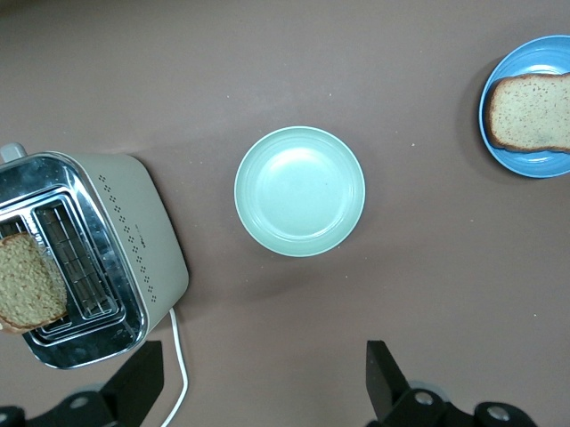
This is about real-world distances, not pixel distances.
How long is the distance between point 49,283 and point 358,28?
21.00 inches

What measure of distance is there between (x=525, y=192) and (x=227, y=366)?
57.1cm

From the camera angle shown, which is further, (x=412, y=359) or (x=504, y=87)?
(x=412, y=359)

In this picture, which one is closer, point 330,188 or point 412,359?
point 330,188

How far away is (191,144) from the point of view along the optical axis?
1.777ft

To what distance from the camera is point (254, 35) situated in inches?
20.17

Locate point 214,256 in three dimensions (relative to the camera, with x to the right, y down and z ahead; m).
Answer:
(-0.122, 0.065, 0.571)

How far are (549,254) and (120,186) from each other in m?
0.652

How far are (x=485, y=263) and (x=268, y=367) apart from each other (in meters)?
0.405

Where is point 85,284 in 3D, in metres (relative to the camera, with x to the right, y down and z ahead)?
(-0.242, 0.080, 0.410)

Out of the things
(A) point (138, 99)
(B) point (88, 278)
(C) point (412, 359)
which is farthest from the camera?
(C) point (412, 359)

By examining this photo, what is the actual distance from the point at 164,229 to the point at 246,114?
0.216m

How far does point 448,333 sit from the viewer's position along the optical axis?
579 millimetres

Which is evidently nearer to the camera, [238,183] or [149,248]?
[149,248]

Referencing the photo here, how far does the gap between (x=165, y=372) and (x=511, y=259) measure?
617mm

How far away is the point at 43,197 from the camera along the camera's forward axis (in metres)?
0.373

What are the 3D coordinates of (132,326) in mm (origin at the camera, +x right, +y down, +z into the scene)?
(-182, 128, 401)

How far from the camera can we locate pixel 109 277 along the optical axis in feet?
1.268

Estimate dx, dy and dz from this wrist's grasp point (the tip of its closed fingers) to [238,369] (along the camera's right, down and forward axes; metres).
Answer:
(-0.077, 0.205, 0.438)

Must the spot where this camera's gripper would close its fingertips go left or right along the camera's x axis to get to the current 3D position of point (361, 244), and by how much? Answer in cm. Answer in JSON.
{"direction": "right", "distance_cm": 12.9}

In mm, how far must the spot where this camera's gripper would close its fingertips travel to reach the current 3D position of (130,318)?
297

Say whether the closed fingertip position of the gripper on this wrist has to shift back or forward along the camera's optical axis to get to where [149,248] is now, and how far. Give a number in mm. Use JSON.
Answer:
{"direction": "forward", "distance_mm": 287}

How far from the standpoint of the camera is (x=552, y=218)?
0.543 metres

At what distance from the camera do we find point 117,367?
0.608 metres

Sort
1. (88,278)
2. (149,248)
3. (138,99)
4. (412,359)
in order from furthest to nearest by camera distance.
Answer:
(412,359) > (138,99) > (149,248) > (88,278)

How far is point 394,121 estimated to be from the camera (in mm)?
526

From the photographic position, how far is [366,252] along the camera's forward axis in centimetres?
56.1
